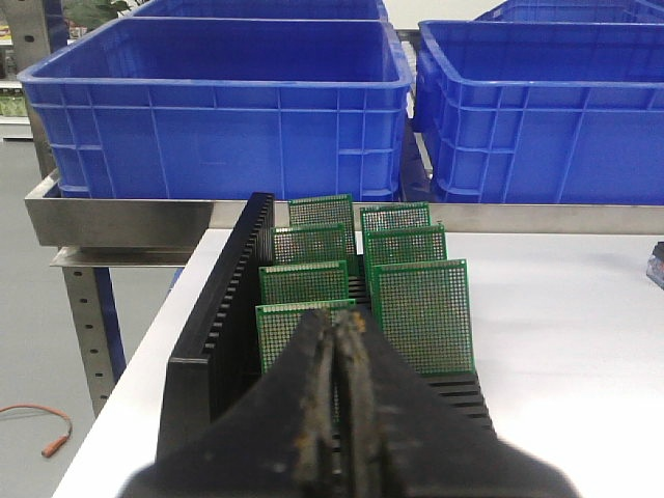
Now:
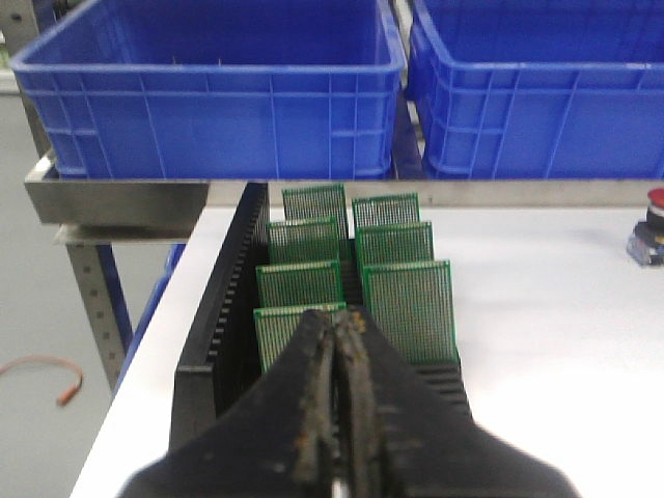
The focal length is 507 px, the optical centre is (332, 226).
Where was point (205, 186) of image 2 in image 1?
[209, 205]
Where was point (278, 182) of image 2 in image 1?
[284, 201]
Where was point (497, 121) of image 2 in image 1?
[507, 141]
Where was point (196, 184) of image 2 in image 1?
[200, 202]
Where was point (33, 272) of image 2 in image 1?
[30, 312]
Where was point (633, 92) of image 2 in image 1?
[645, 112]
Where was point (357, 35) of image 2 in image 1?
[364, 68]
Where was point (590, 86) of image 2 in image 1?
[601, 106]
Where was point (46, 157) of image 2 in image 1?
[49, 177]
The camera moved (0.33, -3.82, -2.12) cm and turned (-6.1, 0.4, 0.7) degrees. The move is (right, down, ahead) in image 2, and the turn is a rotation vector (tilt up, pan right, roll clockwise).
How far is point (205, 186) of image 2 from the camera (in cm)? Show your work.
Match in image 1: (209, 205)
Lens distortion: small
Without the rotation = (209, 205) rotated by (6.1, -0.4, -0.7) degrees = (203, 152)
Parallax in y = 152 − 186 = -34 px
Pixels from centre = 152 − 226 = -74 px
Depth = (focal length × move down − pixels from centre × move ahead) / parallax = (507 × (-3.82) − (-74) × (-2.12)) / (-34) = (-1936.74 − 156.88) / (-34) = -2093.62 / (-34) = 61.6 cm
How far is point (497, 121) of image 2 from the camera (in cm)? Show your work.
Match in image 1: (507, 141)
Lens distortion: small
Without the rotation = (507, 141) rotated by (6.1, -0.4, -0.7) degrees = (506, 82)
Parallax in y = 82 − 121 = -39 px
Pixels from centre = 82 − 226 = -144 px
Depth = (focal length × move down − pixels from centre × move ahead) / parallax = (507 × (-3.82) − (-144) × (-2.12)) / (-39) = (-1936.74 − 305.28) / (-39) = -2242.02 / (-39) = 57.5 cm
